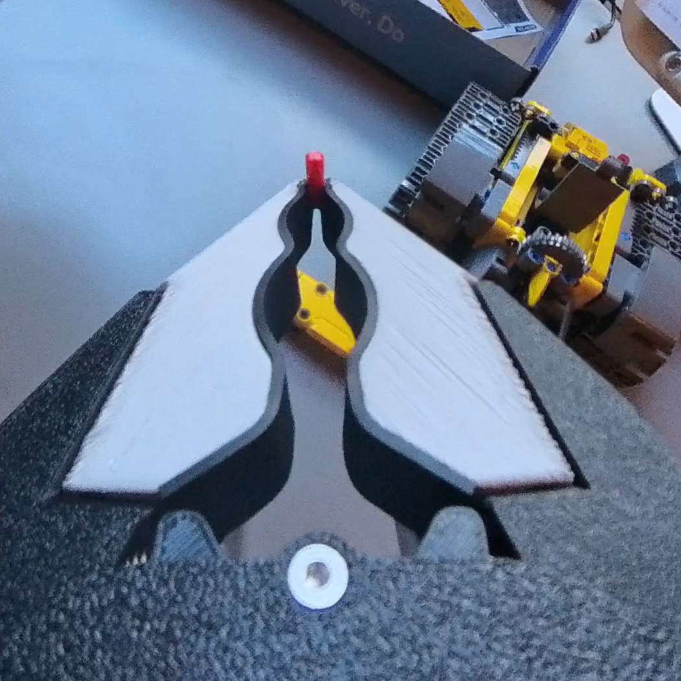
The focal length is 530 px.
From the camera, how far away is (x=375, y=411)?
3.02 inches

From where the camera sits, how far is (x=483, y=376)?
8.2 cm

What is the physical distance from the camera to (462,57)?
312mm

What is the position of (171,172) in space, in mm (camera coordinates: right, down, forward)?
(-93, -92, 270)

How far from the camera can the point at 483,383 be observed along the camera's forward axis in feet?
0.265

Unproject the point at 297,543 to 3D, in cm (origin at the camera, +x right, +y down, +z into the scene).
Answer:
(-1.8, 7.5, 22.1)

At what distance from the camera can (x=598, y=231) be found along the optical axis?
265 millimetres

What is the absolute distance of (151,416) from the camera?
2.93 inches

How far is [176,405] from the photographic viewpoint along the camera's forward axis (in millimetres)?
76

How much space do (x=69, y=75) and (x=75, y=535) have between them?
11.78 inches

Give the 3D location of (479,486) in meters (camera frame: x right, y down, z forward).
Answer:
(0.017, 0.017, 0.069)

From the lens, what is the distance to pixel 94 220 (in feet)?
0.810

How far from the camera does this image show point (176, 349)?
0.084m
